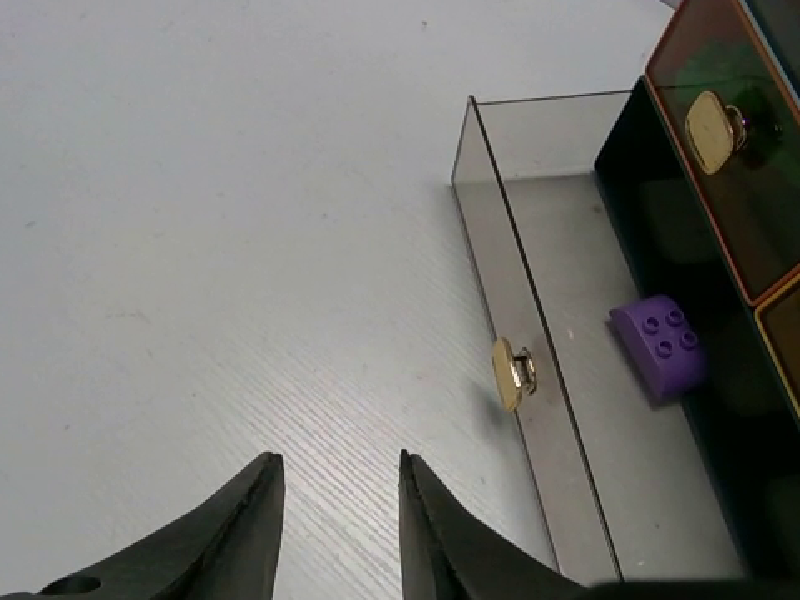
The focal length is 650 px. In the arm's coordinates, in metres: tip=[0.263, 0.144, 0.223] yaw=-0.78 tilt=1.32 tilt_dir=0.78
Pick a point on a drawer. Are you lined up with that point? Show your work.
Drawer: pixel (769, 188)
Going straight down, the gripper lands at: (327, 597)
Error right in the picture ≈ 0.198 m
Error up in the picture ≈ 0.169 m
Picture right, in the arm's axes = (cos(yaw), sin(yaw)) = (cos(-0.78), sin(-0.78)) = (0.711, -0.703)
Picture up, in the arm's axes = (-sin(yaw), cos(yaw)) = (0.703, 0.711)
Move = error right × picture right + error up × picture up = 0.198 × (0.711, -0.703) + 0.169 × (0.703, 0.711) = (0.260, -0.019) m
Goal = tip + move = (0.263, 0.144) + (0.260, -0.019) = (0.523, 0.125) m
Length of the move = √(0.260² + (-0.019)²) = 0.261 m
Lined up (within 0.02 m)? 0.261 ≥ 0.02, so no
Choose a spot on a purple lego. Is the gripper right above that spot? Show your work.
Purple lego: pixel (654, 329)
Going straight down, the gripper lands at: (327, 597)
Error right in the picture ≈ 0.186 m
Error up in the picture ≈ 0.150 m
Picture right, in the arm's axes = (cos(yaw), sin(yaw)) = (cos(-0.78), sin(-0.78)) = (0.711, -0.703)
Picture up, in the arm's axes = (-sin(yaw), cos(yaw)) = (0.703, 0.711)
Move = error right × picture right + error up × picture up = 0.186 × (0.711, -0.703) + 0.150 × (0.703, 0.711) = (0.238, -0.024) m
Goal = tip + move = (0.263, 0.144) + (0.238, -0.024) = (0.501, 0.120) m
Length of the move = √(0.238² + (-0.024)²) = 0.239 m
Lined up (within 0.02 m)? 0.239 ≥ 0.02, so no
